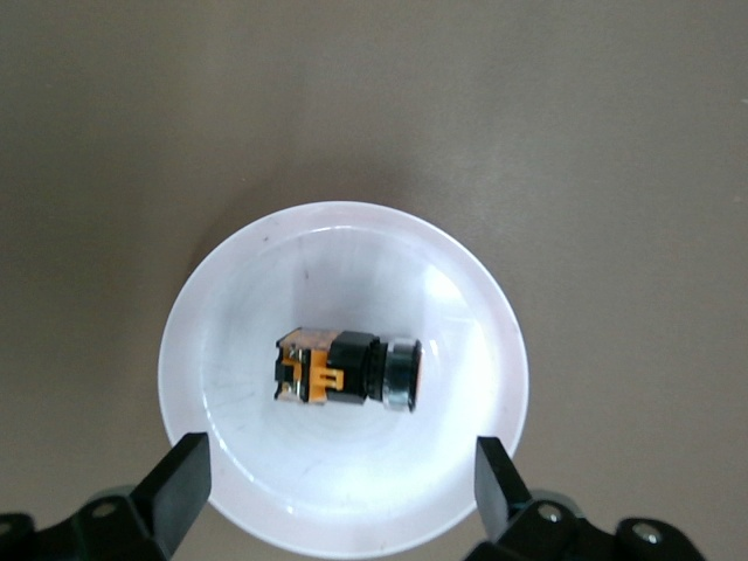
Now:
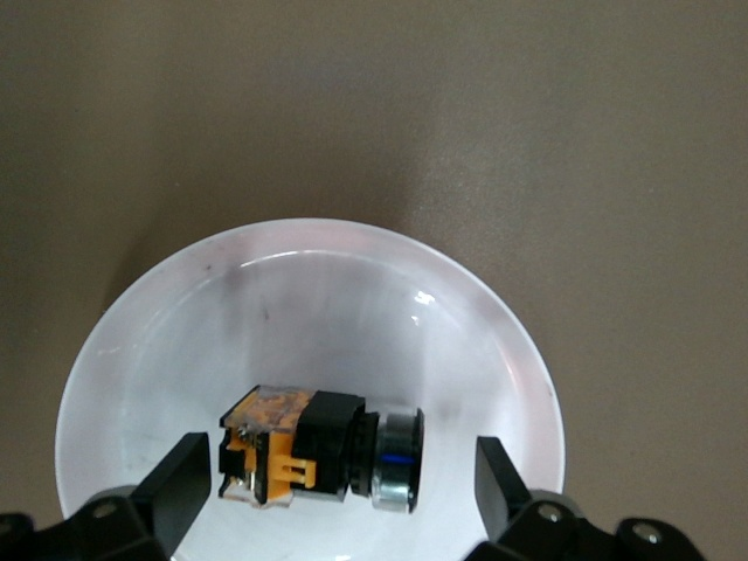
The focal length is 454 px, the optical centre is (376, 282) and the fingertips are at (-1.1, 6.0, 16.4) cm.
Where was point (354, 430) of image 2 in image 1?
[370, 353]
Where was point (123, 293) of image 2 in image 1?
[204, 259]
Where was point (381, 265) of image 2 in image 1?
[392, 237]
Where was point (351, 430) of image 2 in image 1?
[368, 353]
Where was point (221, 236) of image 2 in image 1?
[275, 215]
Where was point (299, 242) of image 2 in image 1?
[332, 220]
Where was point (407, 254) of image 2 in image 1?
[411, 228]
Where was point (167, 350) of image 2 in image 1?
[235, 300]
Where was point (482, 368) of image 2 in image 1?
[466, 313]
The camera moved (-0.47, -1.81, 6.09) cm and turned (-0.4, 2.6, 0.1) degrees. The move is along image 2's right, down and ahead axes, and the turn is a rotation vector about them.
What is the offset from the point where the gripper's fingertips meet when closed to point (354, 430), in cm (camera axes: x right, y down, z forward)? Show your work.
Same point in image 1: (370, 353)
Lens distortion: small
With the camera's turn undone = (370, 353) rotated by (0.4, -2.6, -0.1) degrees = (350, 350)
Shift in y = 350 - 430 = -80 px
Pixels from centre = 350 - 282 = 68 px
Depth = (focal length · move down - pixels from centre · move ahead) / shift = (454 · (-1.81) - 68 · 6.09) / (-80) = (-821.74 - 414.12) / (-80) = -1235.86 / (-80) = 15.4 cm
Right of the camera = (x - centre x) · depth / focal length = (354 - 376) · 15.4 / 454 = -0.7 cm
Down from the camera = (y - centre y) · depth / focal length = (430 - 282) · 15.4 / 454 = 5.0 cm
Offset = (right, down, depth) - fingertips = (-0.7, 5.0, 15.4) - (-1.1, 6.0, 16.4) = (0.4, -1.0, -1.0) cm
Between the fingers? yes
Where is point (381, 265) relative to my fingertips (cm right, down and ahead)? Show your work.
Same point in image 1: (392, 237)
Lens distortion: small
With the camera's turn undone = (392, 237) rotated by (0.4, -2.6, -0.1) degrees = (371, 234)
Shift in y = 234 - 265 = -31 px
Pixels from centre = 234 - 282 = -48 px
Depth = (focal length · move down - pixels from centre · move ahead) / shift = (454 · (-1.81) - (-48) · 6.09) / (-31) = (-821.74 - (-292.32)) / (-31) = -529.42 / (-31) = 17.1 cm
Right of the camera = (x - centre x) · depth / focal length = (381 - 376) · 17.1 / 454 = 0.2 cm
Down from the camera = (y - centre y) · depth / focal length = (265 - 282) · 17.1 / 454 = -0.6 cm
Offset = (right, down, depth) - fingertips = (0.2, -0.6, 17.1) - (-1.1, 6.0, 16.4) = (1.3, -6.6, 0.7) cm
Between the fingers? no
